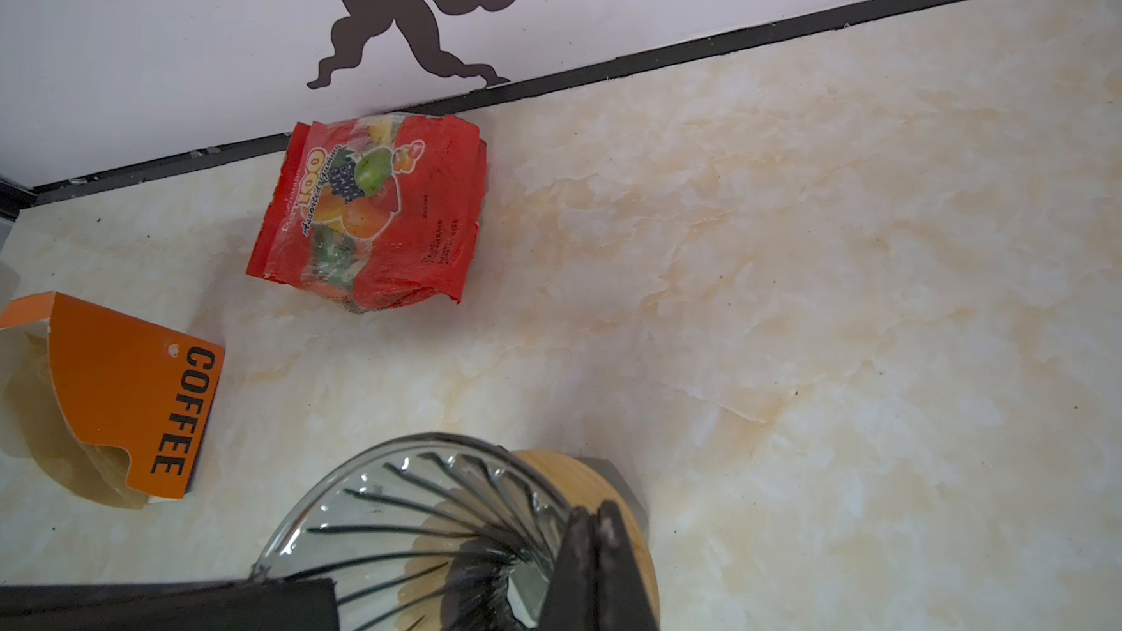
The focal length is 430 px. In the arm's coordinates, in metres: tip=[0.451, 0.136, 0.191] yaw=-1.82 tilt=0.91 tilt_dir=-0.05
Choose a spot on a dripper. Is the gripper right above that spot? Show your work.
Dripper: pixel (409, 515)
Going straight down, the gripper lands at: (661, 502)
Error right in the image ≈ -0.068 m
Error up in the image ≈ -0.001 m
Image right, in the arm's axes = (cos(yaw), sin(yaw)) = (cos(-1.82), sin(-1.82)) = (-0.247, -0.969)
Image up, in the arm's axes = (-sin(yaw), cos(yaw)) = (0.969, -0.247)
Move = error right · image right + error up · image up = -0.068 · (-0.247, -0.969) + (-0.001) · (0.969, -0.247) = (0.016, 0.066) m
Goal = tip + move = (0.451, 0.136) + (0.016, 0.066) = (0.467, 0.202) m
Length of the move = √(0.016² + 0.066²) = 0.068 m
Lined up (within 0.02 m)? 0.068 ≥ 0.02, so no
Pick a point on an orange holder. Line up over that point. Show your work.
Orange holder: pixel (133, 397)
Going straight down, the gripper lands at: (661, 502)
Error right in the image ≈ -0.352 m
Error up in the image ≈ 0.060 m
Image right, in the arm's axes = (cos(yaw), sin(yaw)) = (cos(-1.82), sin(-1.82)) = (-0.247, -0.969)
Image up, in the arm's axes = (-sin(yaw), cos(yaw)) = (0.969, -0.247)
Move = error right · image right + error up · image up = -0.352 · (-0.247, -0.969) + 0.060 · (0.969, -0.247) = (0.145, 0.326) m
Goal = tip + move = (0.451, 0.136) + (0.145, 0.326) = (0.596, 0.462) m
Length of the move = √(0.145² + 0.326²) = 0.357 m
Lined up to begin with (within 0.02 m)? 0.357 ≥ 0.02, so no
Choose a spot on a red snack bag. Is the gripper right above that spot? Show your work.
Red snack bag: pixel (377, 217)
Going straight down, the gripper lands at: (661, 502)
Error right in the image ≈ -0.193 m
Error up in the image ≈ 0.179 m
Image right, in the arm's axes = (cos(yaw), sin(yaw)) = (cos(-1.82), sin(-1.82)) = (-0.247, -0.969)
Image up, in the arm's axes = (-sin(yaw), cos(yaw)) = (0.969, -0.247)
Move = error right · image right + error up · image up = -0.193 · (-0.247, -0.969) + 0.179 · (0.969, -0.247) = (0.221, 0.143) m
Goal = tip + move = (0.451, 0.136) + (0.221, 0.143) = (0.672, 0.279) m
Length of the move = √(0.221² + 0.143²) = 0.263 m
Lined up (within 0.02 m)? 0.263 ≥ 0.02, so no
